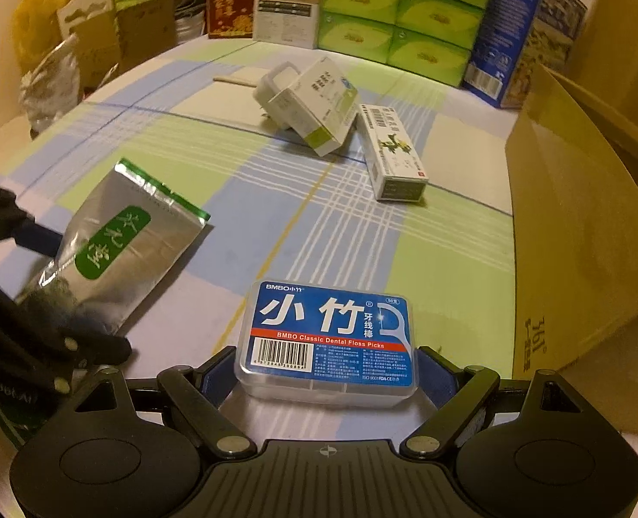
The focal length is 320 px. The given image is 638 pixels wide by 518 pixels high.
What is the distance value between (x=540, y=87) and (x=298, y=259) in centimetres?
30.6

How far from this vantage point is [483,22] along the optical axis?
374 mm

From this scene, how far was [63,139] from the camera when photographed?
0.958ft

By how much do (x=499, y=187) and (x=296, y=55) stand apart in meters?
0.395

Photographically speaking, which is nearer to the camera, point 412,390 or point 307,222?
point 412,390

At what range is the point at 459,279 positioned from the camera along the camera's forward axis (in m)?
0.215

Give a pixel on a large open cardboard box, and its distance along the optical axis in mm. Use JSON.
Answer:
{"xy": [588, 233], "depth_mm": 129}

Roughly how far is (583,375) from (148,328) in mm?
239

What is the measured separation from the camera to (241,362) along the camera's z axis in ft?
0.388

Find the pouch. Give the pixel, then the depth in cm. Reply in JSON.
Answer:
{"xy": [112, 243], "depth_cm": 15.6}

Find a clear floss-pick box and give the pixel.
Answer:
[328,333]

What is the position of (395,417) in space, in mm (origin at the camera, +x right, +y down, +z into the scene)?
(40, 82, 151)

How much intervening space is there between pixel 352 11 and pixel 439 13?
0.145 metres

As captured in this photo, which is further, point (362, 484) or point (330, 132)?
point (330, 132)

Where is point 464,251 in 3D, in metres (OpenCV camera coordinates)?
(0.112, -0.007, 0.233)

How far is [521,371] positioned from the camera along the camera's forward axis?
15.9 cm

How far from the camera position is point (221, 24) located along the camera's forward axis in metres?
0.500

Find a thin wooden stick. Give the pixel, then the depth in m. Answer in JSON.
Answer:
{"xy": [236, 81], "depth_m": 0.378}

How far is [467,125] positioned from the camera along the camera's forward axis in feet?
1.231

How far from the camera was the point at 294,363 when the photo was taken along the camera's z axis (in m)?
0.120

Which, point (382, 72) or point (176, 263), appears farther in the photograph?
point (382, 72)
